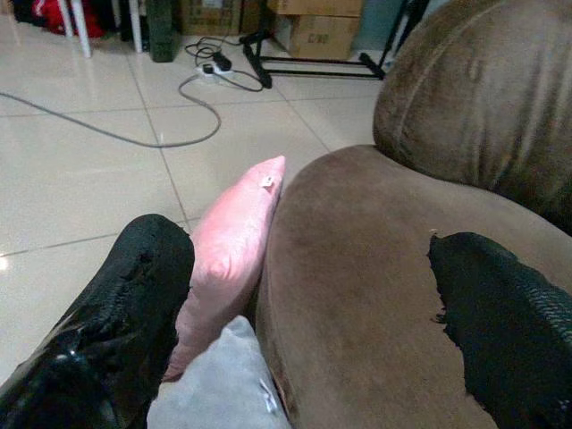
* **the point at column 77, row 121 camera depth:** 1.132 m
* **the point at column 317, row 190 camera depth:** 0.503 m
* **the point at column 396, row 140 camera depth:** 0.570 m
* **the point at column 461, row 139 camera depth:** 0.544 m
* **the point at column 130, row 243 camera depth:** 0.090 m
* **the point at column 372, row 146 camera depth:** 0.638 m
